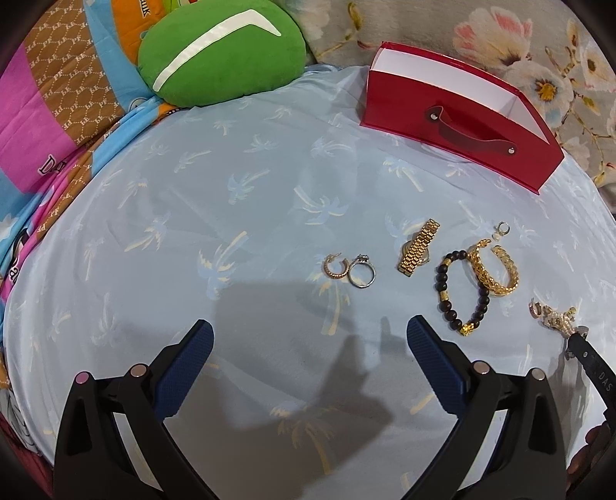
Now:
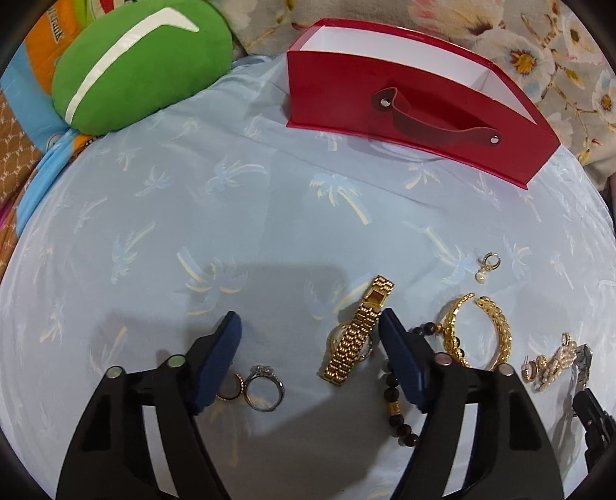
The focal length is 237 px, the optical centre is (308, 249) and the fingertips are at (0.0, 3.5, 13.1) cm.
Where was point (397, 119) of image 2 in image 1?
[442, 129]
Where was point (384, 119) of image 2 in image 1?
[432, 128]
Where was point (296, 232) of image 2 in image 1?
[377, 188]
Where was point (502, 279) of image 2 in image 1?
[512, 243]
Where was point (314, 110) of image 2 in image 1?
[383, 116]
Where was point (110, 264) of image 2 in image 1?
[227, 192]
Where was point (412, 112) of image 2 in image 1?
[453, 125]
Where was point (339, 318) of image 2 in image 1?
[408, 238]
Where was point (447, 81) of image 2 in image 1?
[478, 106]
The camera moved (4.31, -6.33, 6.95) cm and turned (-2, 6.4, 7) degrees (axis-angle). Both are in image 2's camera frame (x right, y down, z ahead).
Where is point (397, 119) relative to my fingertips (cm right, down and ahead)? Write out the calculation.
Same point in image 1: (442, 129)
Lens distortion: too large to triangulate
Depth ≈ 17.3 cm
Right of the camera ≈ 7.8 cm
Down from the camera ≈ -11.3 cm
Offset = (right, down, depth) - fingertips = (7.8, -11.3, 17.3) - (0.0, 3.5, 13.1) = (7.8, -14.8, 4.2) cm
Between the fingers? no
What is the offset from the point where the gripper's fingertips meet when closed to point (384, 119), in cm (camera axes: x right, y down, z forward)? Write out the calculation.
Same point in image 1: (432, 128)
Lens distortion: too large to triangulate
Depth ≈ 20.5 cm
Right of the camera ≈ 7.7 cm
Down from the camera ≈ -13.2 cm
Offset = (right, down, depth) - fingertips = (7.7, -13.2, 20.5) - (0.0, 3.5, 13.1) = (7.7, -16.7, 7.4) cm
Between the fingers? no
